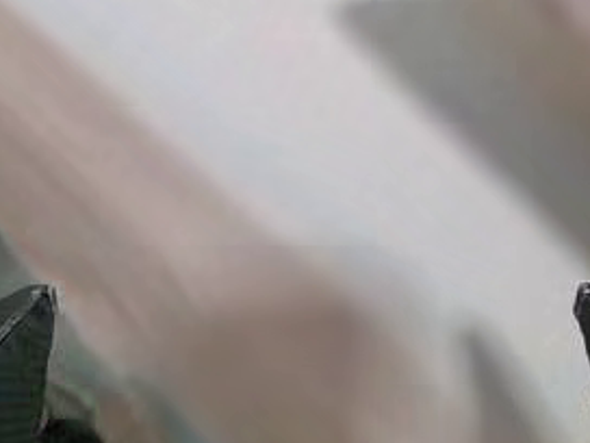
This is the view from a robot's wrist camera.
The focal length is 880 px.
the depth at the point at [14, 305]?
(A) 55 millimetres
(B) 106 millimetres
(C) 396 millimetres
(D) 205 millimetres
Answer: (B) 106 millimetres
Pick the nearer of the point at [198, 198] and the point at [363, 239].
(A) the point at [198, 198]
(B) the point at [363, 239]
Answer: (B) the point at [363, 239]
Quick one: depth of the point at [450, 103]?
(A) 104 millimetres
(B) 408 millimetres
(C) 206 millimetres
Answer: (C) 206 millimetres
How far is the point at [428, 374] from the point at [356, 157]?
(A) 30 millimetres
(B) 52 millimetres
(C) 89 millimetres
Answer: (B) 52 millimetres
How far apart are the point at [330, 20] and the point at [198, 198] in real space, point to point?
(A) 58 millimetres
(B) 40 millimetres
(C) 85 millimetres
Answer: (A) 58 millimetres
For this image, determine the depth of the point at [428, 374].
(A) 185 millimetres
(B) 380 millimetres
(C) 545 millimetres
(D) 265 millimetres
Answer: (A) 185 millimetres
